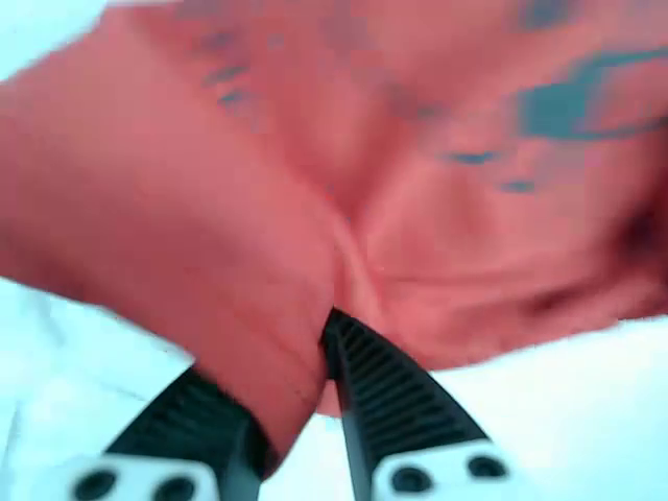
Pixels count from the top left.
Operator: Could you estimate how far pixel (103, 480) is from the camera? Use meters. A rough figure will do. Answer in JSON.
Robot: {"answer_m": 0.07}
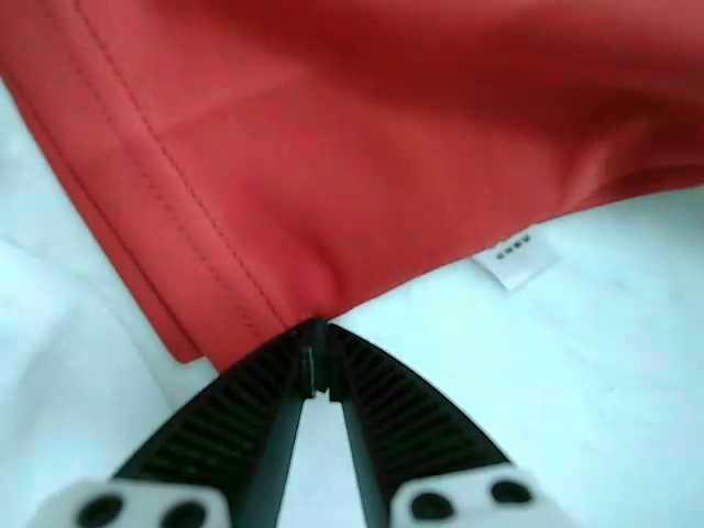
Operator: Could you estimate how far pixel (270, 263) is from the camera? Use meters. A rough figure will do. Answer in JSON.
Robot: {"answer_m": 0.13}
